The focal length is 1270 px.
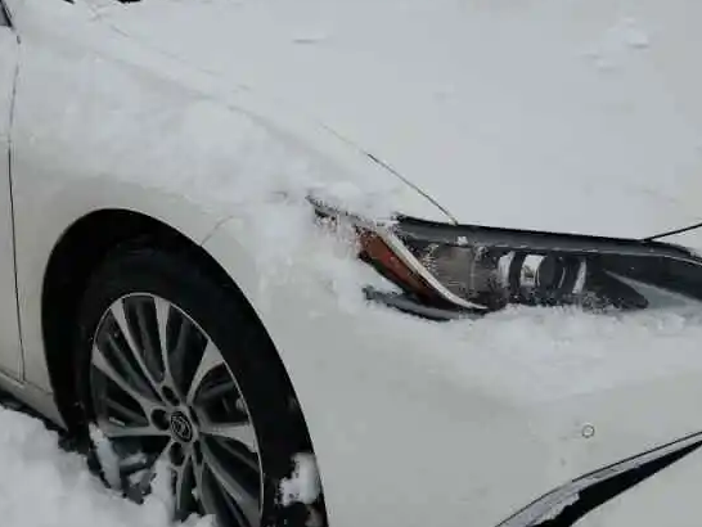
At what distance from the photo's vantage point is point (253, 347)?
2221mm

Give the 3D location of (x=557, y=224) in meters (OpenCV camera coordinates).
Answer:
(0.33, -0.06, 2.04)

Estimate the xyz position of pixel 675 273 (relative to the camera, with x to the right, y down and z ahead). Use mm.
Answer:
(510, 15, 2025)

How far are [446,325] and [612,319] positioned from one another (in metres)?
0.26

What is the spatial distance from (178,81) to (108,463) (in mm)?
844

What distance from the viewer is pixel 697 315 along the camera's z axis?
2.01 meters

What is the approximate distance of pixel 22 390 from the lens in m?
2.85

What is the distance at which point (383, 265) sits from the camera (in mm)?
2048

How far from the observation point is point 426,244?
6.65 feet

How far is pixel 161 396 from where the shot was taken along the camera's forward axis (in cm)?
250

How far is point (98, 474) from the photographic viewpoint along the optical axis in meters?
2.77

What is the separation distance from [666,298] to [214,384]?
85 centimetres

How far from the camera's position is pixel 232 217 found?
2197 millimetres

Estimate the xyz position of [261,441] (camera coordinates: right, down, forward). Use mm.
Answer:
(-160, 316, 2259)

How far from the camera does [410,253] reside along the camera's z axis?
80.1 inches
